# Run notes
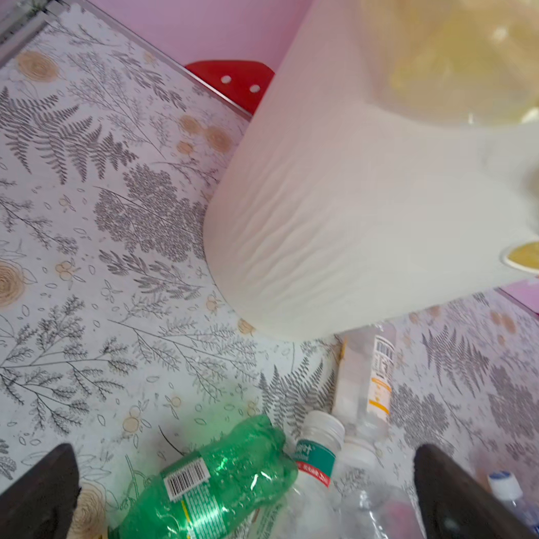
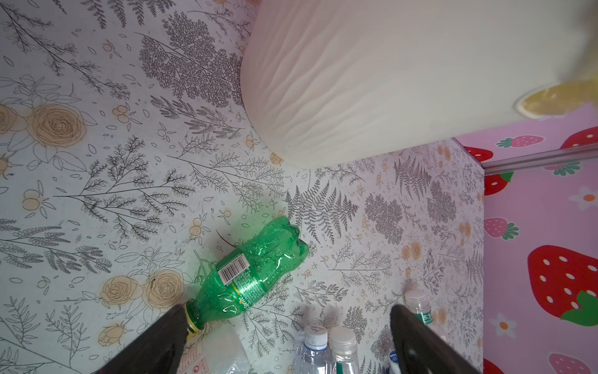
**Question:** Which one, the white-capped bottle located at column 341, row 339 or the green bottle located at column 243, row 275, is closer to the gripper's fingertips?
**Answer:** green bottle

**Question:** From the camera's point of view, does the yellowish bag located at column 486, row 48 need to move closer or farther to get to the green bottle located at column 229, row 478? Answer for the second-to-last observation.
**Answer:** farther

